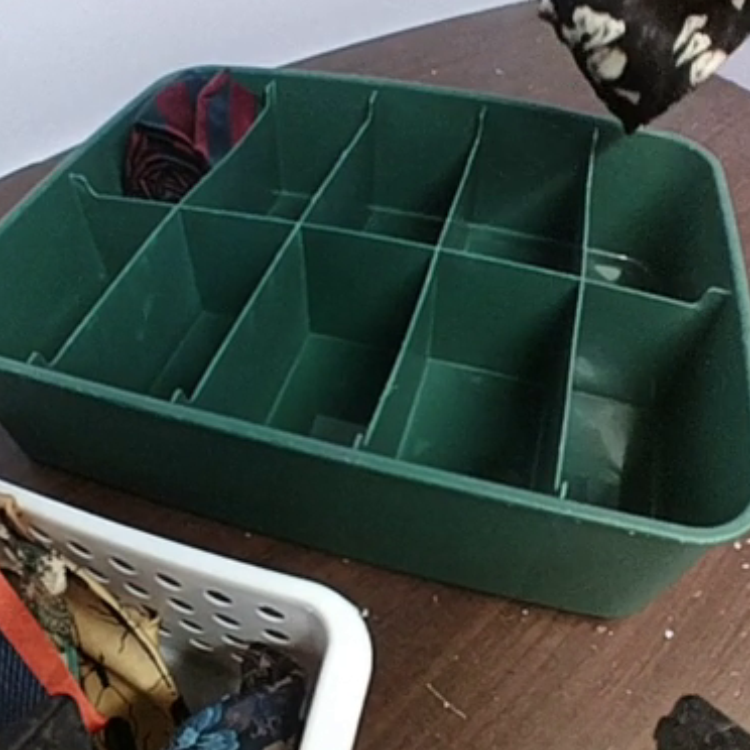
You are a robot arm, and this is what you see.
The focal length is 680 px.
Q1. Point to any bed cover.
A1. bed cover not visible

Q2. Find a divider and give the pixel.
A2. (446, 263)

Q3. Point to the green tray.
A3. (313, 482)

